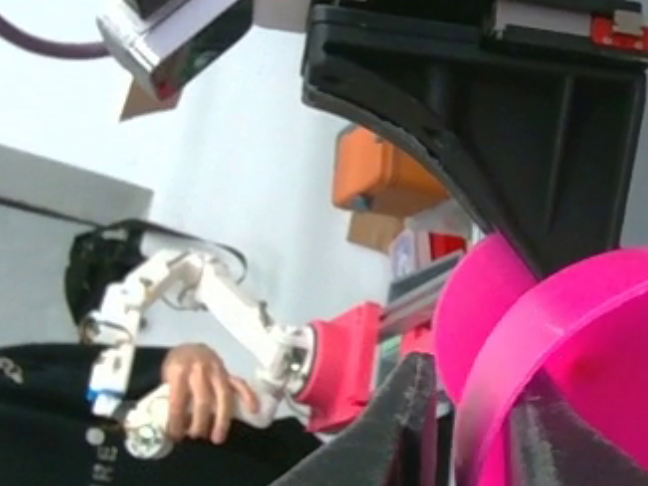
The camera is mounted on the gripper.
Find the distance between pixel (48, 242) and the camera. Around 112.2 inches.
Checking: how far is pixel (138, 435) from my camera right now? The depth is 42.9 inches.
Along the viewing direction, how far away is pixel (114, 243)? Estimated at 104.2 inches.
Need depth of pixel (44, 236) from the camera. Looks like 112.1 inches.
